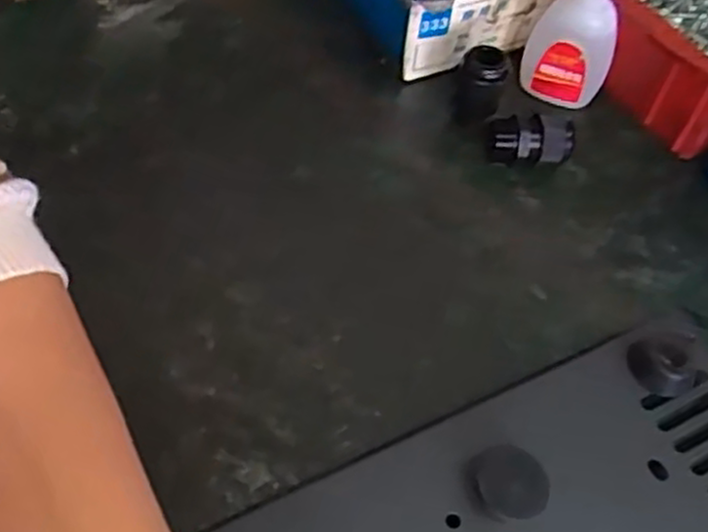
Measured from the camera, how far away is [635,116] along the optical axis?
0.431 m

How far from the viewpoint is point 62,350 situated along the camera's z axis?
254mm

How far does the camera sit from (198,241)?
0.364 m

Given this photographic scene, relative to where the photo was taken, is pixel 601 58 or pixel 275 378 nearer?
pixel 275 378

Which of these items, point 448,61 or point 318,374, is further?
point 448,61

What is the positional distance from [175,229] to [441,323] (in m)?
0.133

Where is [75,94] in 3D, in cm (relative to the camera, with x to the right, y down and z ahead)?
(-14.9, -9.2, 40.8)

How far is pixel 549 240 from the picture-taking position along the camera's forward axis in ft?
1.253

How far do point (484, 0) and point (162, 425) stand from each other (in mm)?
275

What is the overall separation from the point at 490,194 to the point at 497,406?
122mm

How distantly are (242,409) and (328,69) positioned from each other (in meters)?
0.215

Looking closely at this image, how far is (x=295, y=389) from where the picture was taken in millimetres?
323

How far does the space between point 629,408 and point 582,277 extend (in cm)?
7.6

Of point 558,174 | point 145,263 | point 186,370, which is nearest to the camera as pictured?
point 186,370

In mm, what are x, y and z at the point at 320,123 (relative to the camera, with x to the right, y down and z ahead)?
(-18, -77, 416)

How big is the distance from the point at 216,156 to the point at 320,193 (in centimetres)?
5.8

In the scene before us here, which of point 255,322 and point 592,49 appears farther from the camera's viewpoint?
point 592,49

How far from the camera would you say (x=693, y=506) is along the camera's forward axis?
0.970 ft

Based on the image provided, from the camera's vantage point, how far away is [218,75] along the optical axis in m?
0.431

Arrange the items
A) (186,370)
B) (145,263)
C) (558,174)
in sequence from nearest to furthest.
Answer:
(186,370), (145,263), (558,174)

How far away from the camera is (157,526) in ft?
0.760

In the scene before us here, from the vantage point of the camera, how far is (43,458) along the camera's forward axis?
9.07 inches

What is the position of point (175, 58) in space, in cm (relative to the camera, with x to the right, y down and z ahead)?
(-10.1, -11.7, 43.0)
